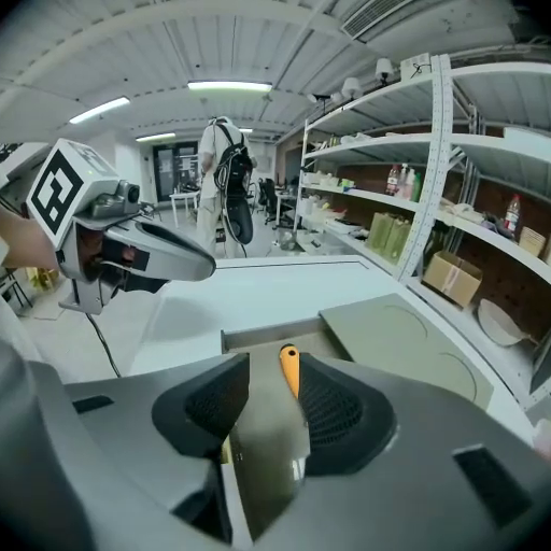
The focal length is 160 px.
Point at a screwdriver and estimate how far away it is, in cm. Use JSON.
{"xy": [291, 370], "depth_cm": 16.7}
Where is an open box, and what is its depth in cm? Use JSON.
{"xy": [262, 337], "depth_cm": 21.2}
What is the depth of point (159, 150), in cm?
442.5
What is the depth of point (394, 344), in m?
0.171
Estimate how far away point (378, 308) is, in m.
0.234
